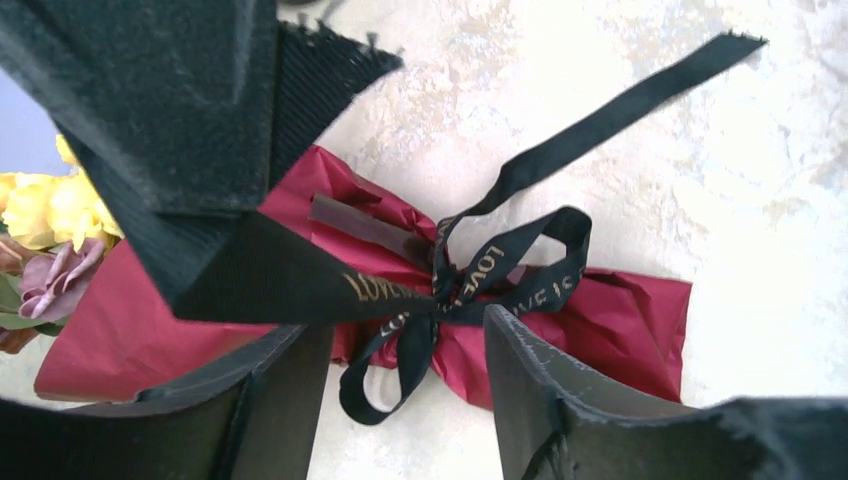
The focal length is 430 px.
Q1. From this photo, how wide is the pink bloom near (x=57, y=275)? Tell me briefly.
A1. Looks like 38 millimeters.

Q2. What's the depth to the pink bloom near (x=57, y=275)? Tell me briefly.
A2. It's roughly 252 millimeters from the lens.

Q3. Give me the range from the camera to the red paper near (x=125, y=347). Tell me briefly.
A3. It's 245 millimeters away.

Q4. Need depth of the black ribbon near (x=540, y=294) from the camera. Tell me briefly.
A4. Around 220 millimeters.

